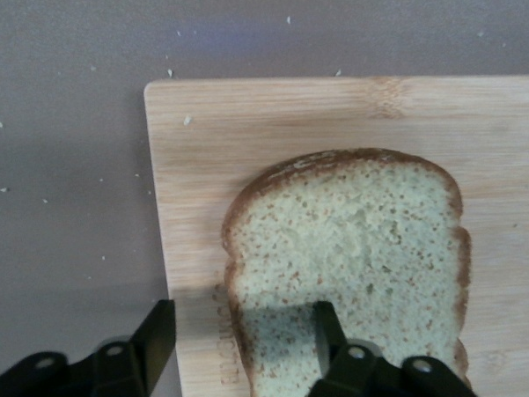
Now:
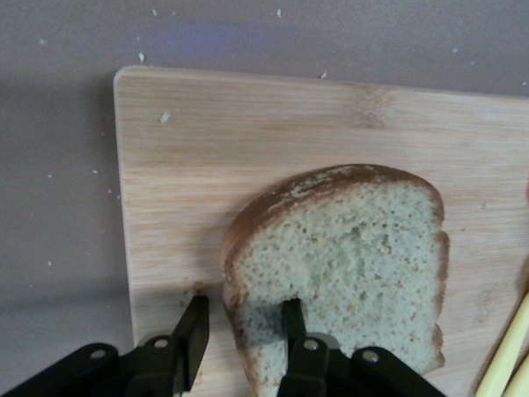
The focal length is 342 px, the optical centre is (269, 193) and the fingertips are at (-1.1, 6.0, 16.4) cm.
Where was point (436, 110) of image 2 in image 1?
[460, 95]
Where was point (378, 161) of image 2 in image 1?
[397, 149]
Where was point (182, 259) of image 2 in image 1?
[211, 253]
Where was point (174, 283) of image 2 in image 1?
[206, 276]
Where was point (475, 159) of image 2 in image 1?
[518, 145]
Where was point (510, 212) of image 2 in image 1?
out of view
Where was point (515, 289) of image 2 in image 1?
out of view
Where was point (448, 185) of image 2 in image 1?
[487, 175]
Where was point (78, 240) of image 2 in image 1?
[125, 237]
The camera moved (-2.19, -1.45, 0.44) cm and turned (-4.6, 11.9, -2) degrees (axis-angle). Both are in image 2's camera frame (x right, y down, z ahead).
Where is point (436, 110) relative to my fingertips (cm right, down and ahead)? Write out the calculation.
In image 1: (460, 95)
Lens distortion: small
Without the rotation = (460, 95) rotated by (4.6, -11.9, 2) degrees = (382, 80)
Disparity in x = 382 − 436 = -54 px
Pixels from centre = 382 − 269 = 113 px
Depth = (focal length × move right − pixels from centre × move ahead) ÷ disparity = (342 × (-2.19) − 113 × 0.44) ÷ (-54) = (-748.98 − 49.72) ÷ (-54) = -798.7 ÷ (-54) = 14.8 cm
Right of the camera = (x − centre x) × depth ÷ focal length = (436 − 269) × 14.8 ÷ 342 = 7.2 cm
Down from the camera = (y − centre y) × depth ÷ focal length = (110 − 193) × 14.8 ÷ 342 = -3.6 cm
From the fingertips = (right, down, depth) − fingertips = (7.2, -3.6, 14.8) − (-1.1, 6.0, 16.4) = (8.3, -9.6, -1.6) cm
Would the fingertips close on that exact spot? no
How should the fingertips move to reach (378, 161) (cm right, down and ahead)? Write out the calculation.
In image 1: (397, 149)
Lens distortion: small
Without the rotation = (397, 149) rotated by (4.6, -11.9, 2) degrees = (324, 127)
Disparity in x = 324 − 378 = -54 px
Pixels from centre = 324 − 269 = 55 px
Depth = (focal length × move right − pixels from centre × move ahead) ÷ disparity = (342 × (-2.19) − 55 × 0.44) ÷ (-54) = (-748.98 − 24.2) ÷ (-54) = -773.18 ÷ (-54) = 14.3 cm
Right of the camera = (x − centre x) × depth ÷ focal length = (378 − 269) × 14.3 ÷ 342 = 4.6 cm
Down from the camera = (y − centre y) × depth ÷ focal length = (161 − 193) × 14.3 ÷ 342 = -1.3 cm
From the fingertips = (right, down, depth) − fingertips = (4.6, -1.3, 14.3) − (-1.1, 6.0, 16.4) = (5.7, -7.3, -2.1) cm
Would the fingertips close on that exact spot? no
